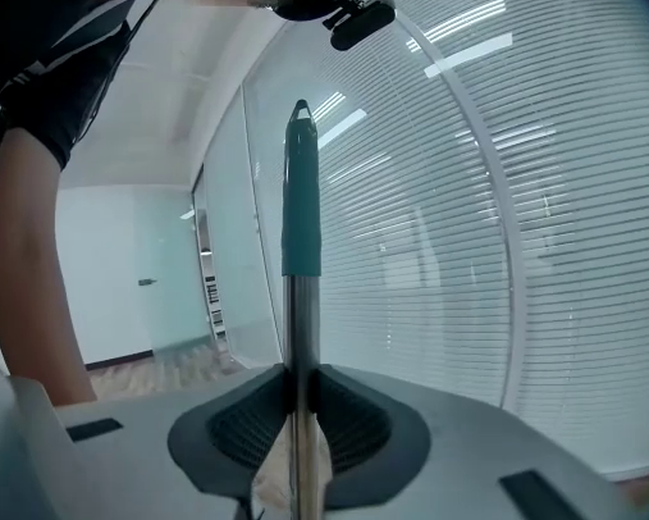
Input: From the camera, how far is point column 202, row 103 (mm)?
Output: 1564 mm
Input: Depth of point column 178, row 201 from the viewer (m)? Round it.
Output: 2.08 m
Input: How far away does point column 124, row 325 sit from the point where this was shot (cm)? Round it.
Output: 150 cm
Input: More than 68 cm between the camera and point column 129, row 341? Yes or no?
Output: yes
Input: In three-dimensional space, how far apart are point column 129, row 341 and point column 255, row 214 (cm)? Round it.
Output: 232 cm
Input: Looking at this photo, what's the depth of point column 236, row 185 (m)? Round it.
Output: 1.14 m
